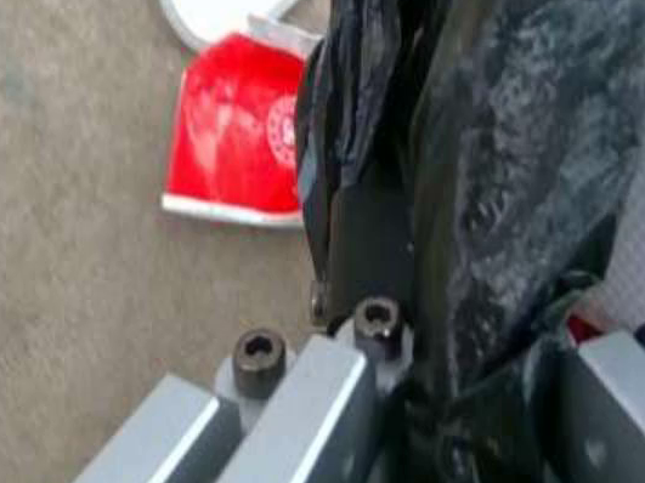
Comparing the surface at (628, 438) with the surface at (231, 163), the object at greater depth is the surface at (231, 163).
The distance from the surface at (231, 409) to the surface at (28, 58) is 38.6 cm.
Along the camera's viewing axis, the surface at (28, 58) is 40.7 cm out.
